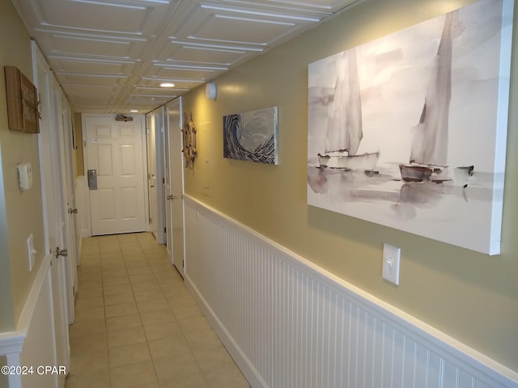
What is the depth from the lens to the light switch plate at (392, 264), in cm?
135.8
